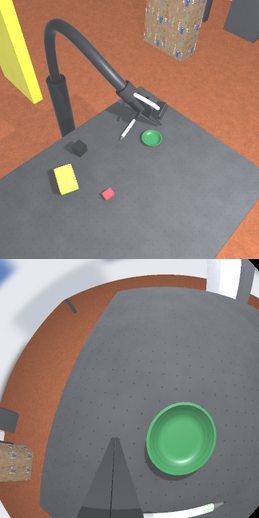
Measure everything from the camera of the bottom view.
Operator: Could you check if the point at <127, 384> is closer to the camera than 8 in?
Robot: Yes
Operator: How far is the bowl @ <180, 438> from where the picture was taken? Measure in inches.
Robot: 4.3
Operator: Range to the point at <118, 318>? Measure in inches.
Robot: 8.8
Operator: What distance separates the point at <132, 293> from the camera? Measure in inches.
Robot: 10.7
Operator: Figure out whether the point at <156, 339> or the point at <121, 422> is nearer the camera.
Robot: point at <121, 422>
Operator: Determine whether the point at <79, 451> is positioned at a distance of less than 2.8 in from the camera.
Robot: No
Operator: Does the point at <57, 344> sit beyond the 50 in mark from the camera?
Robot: Yes
